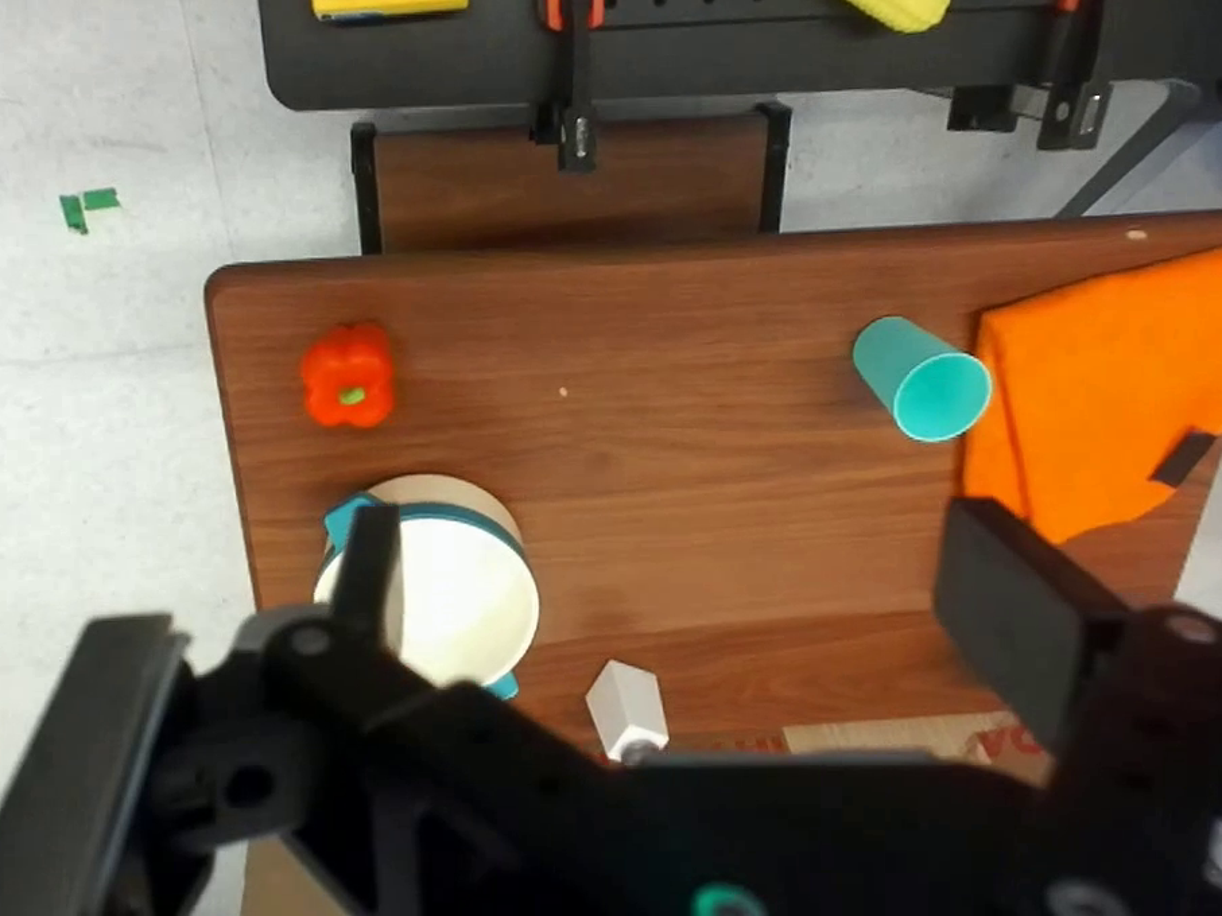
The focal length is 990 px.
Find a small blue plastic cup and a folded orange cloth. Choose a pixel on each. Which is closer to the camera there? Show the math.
Small blue plastic cup: at (924, 380), depth ≈ 51.6 cm
Folded orange cloth: at (1124, 377), depth ≈ 60.2 cm
Comparison: 51.6 < 60.2
Answer: small blue plastic cup
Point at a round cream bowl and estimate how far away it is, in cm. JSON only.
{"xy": [465, 596], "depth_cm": 57.7}
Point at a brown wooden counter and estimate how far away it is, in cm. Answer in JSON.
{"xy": [699, 472], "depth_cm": 61.0}
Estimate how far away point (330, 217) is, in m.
1.279
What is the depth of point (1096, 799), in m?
0.081
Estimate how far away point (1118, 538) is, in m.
0.681
